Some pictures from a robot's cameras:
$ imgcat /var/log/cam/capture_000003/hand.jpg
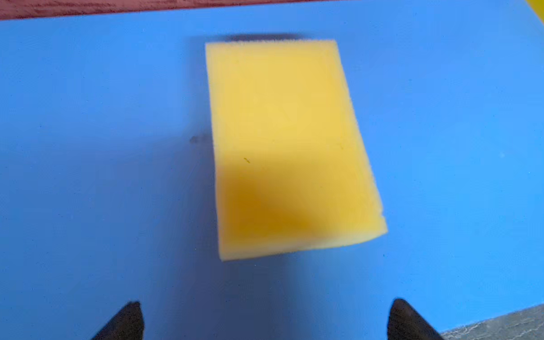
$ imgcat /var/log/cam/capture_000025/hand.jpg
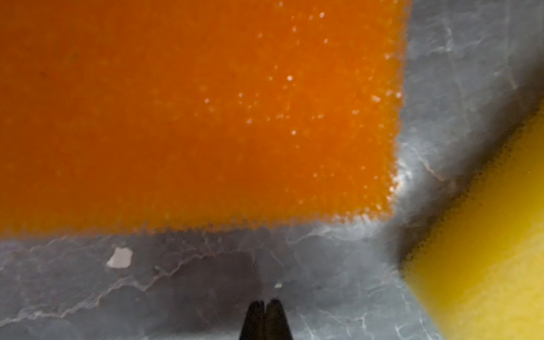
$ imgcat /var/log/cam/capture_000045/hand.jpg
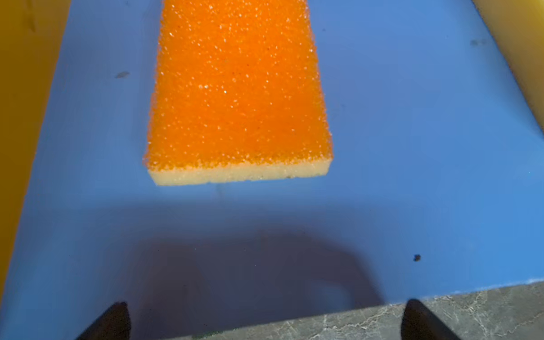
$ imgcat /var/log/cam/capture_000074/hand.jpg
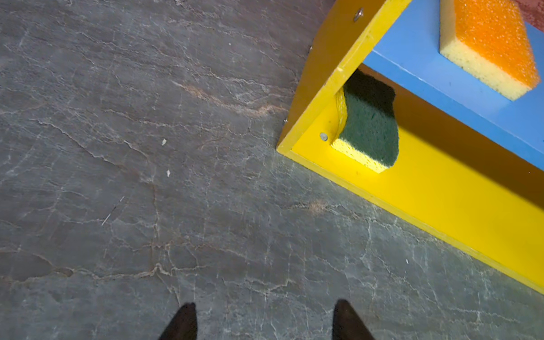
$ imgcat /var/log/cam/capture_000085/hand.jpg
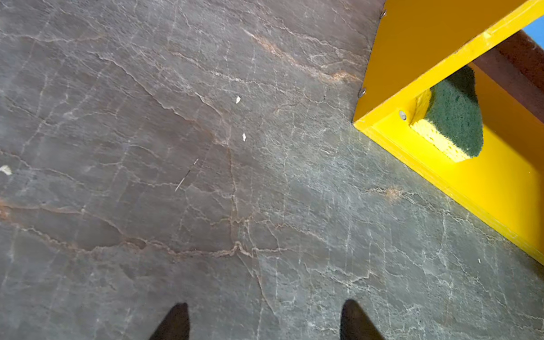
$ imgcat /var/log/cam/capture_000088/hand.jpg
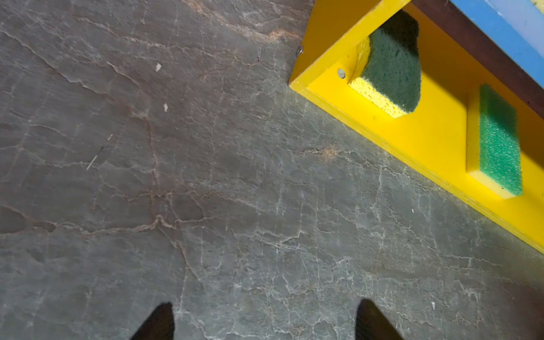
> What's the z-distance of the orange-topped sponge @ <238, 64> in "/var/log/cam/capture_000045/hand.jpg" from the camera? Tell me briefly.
Looks like 12.3 cm.
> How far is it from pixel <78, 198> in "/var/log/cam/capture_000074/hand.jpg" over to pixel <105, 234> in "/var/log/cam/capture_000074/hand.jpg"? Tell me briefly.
3.4 cm or so.
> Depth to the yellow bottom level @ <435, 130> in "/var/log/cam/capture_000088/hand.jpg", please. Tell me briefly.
Somewhere near 33.8 cm.
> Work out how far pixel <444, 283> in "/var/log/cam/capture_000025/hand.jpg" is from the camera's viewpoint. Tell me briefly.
Roughly 8.9 cm.
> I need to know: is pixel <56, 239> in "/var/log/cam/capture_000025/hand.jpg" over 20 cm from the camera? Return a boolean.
False
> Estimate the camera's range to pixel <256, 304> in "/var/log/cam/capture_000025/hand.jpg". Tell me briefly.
Depth: 9.3 cm.
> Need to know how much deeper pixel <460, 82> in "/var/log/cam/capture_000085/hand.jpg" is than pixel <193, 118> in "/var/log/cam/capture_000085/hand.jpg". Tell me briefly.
Estimated 10.8 cm.
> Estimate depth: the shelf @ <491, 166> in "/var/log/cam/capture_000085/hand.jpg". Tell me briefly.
About 33.7 cm from the camera.
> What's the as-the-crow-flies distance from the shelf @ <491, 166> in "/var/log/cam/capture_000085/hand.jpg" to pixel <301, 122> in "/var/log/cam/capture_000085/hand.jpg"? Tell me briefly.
Roughly 23.3 cm.
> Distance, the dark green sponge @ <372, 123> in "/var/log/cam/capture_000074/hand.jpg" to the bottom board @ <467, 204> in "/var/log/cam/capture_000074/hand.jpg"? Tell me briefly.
~15.7 cm
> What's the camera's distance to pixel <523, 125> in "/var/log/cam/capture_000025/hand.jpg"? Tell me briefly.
9.4 cm from the camera.
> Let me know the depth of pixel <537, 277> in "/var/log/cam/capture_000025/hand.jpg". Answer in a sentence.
It's 8.0 cm away.
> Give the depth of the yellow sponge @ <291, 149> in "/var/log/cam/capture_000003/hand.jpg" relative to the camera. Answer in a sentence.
It's 14.1 cm away.
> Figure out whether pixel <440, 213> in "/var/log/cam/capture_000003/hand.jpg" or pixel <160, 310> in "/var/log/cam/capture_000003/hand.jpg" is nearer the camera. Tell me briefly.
Pixel <160, 310> in "/var/log/cam/capture_000003/hand.jpg", I think.
